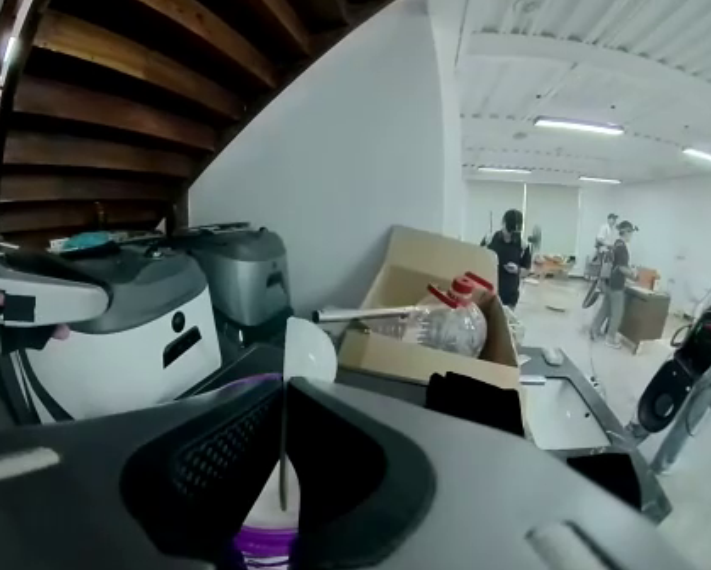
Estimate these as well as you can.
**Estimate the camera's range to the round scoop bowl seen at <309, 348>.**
about 5.0 inches

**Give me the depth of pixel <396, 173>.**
about 50.7 inches

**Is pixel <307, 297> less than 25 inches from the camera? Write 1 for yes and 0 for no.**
0

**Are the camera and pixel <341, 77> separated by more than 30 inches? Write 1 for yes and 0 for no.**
1

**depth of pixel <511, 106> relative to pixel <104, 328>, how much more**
about 86.1 inches

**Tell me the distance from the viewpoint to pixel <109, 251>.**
about 17.1 inches

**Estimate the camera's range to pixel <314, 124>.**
about 48.9 inches

